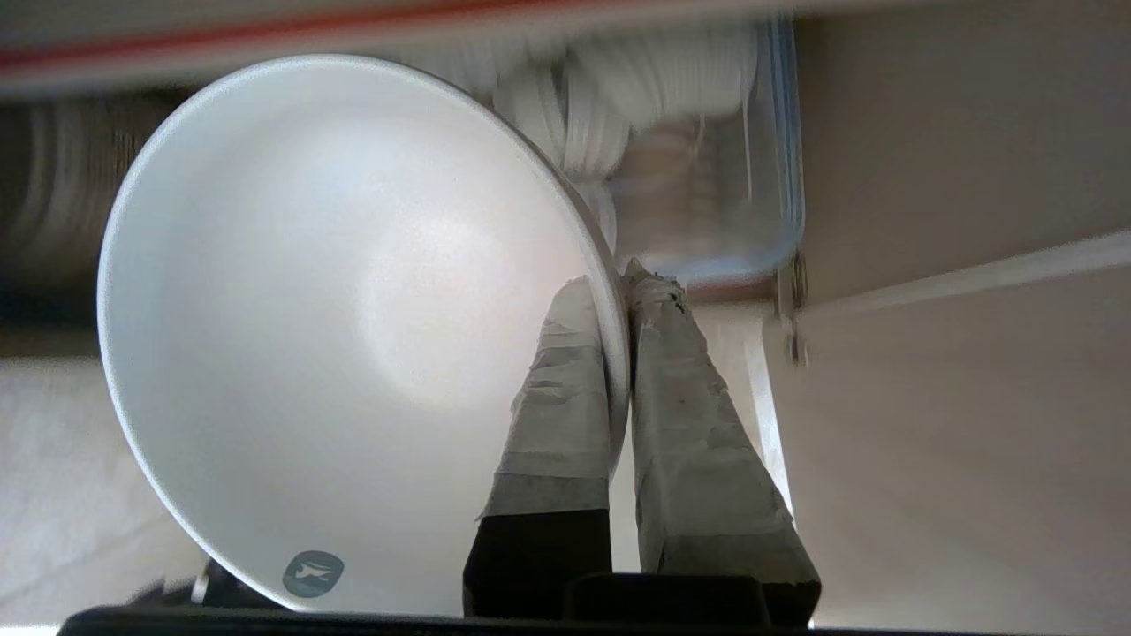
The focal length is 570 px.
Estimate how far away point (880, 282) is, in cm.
33.4
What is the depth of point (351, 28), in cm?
21.7
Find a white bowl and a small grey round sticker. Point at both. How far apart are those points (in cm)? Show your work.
White bowl: at (351, 237), depth ≈ 14.9 cm
Small grey round sticker: at (312, 575), depth ≈ 13.1 cm
Difference in the image plane ≈ 8.1 cm
Depth difference = 14.9 - 13.1 = 1.8 cm
Total distance = √(difference in the image plane² + depth difference²) = √(8.1² + 1.8²) = 8.3 cm
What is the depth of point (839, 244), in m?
0.392
